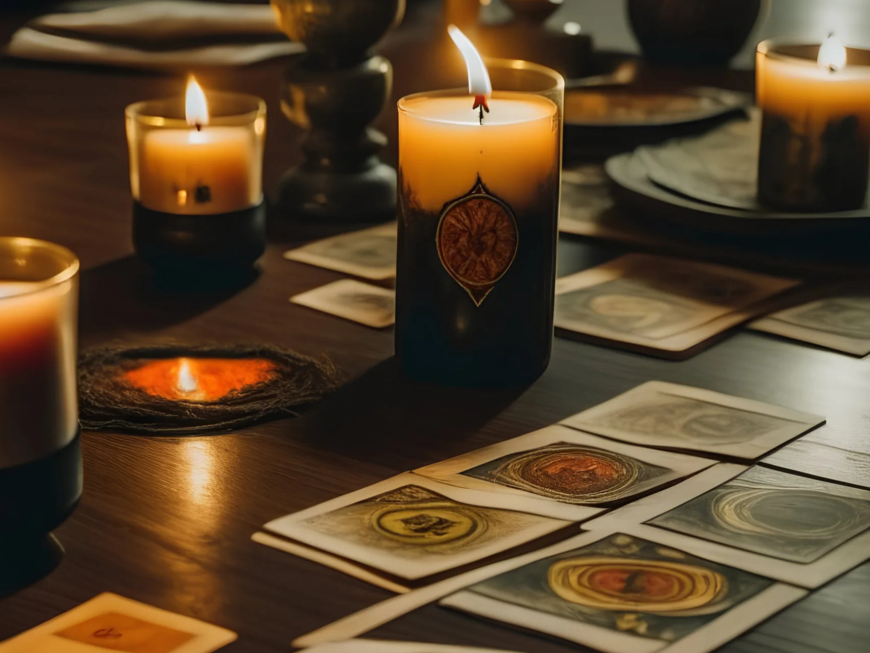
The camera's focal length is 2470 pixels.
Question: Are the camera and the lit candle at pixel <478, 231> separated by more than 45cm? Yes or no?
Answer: Yes.

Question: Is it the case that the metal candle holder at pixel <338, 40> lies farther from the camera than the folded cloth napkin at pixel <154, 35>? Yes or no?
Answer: No.

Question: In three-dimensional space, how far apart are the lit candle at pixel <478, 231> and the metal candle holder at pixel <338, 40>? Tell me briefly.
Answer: Roughly 19.6cm in a straight line.

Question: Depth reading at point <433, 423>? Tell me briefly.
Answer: 76.9cm from the camera.

